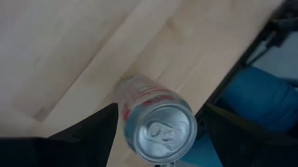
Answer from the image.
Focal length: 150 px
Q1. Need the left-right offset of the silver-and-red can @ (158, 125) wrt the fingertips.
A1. Left by 0.3 cm

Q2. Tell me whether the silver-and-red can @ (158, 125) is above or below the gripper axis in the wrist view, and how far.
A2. Down by 1.6 cm

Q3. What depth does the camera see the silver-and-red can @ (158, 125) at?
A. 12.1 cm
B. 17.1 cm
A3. A. 12.1 cm

